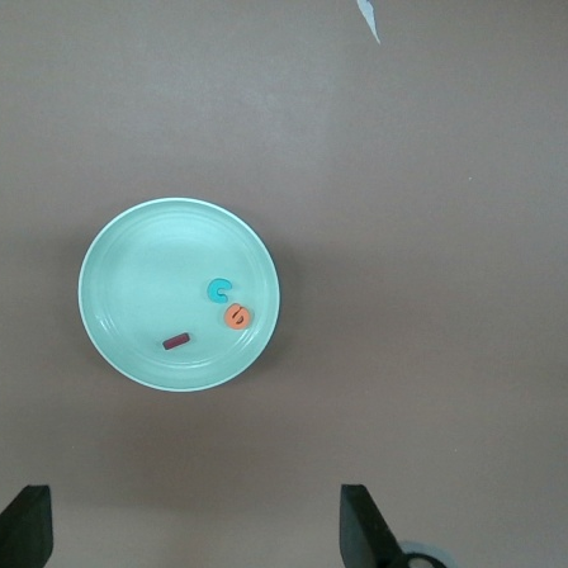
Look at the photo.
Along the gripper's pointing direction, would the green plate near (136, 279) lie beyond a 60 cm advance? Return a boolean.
false
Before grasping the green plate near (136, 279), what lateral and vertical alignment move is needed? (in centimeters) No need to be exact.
left 8 / up 6
